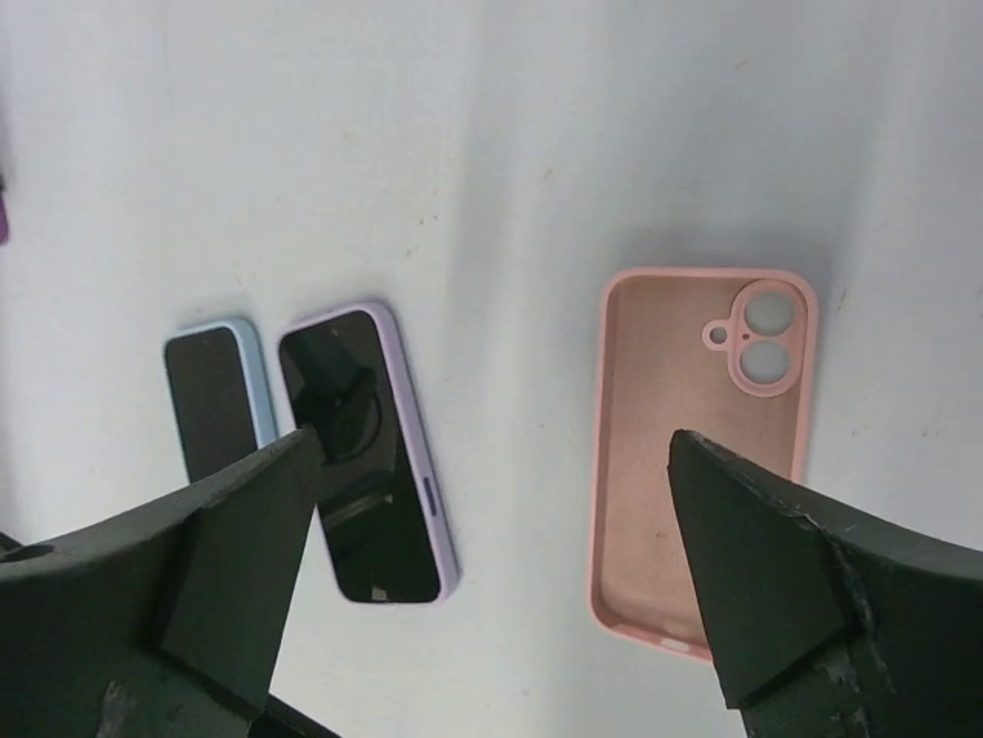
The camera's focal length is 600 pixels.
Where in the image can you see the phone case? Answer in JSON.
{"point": [661, 369]}

